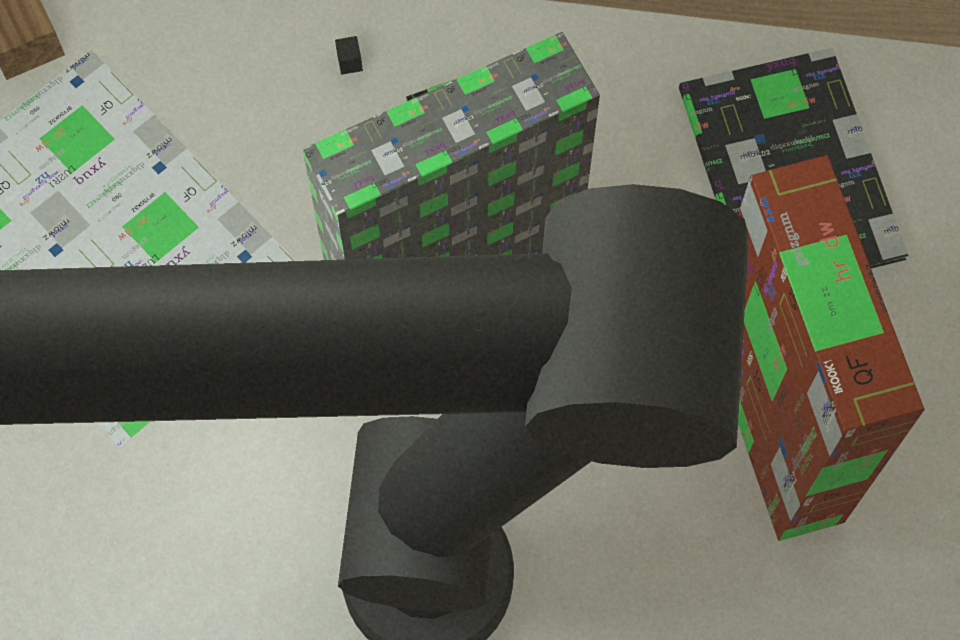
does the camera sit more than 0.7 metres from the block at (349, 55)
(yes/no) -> Yes
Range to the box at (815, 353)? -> 1.26 metres
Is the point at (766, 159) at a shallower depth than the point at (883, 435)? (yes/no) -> No
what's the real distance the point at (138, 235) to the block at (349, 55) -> 0.24 metres
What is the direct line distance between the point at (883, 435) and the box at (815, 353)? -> 0.08 metres
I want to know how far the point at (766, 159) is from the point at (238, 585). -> 0.56 metres
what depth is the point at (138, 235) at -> 1.61 metres
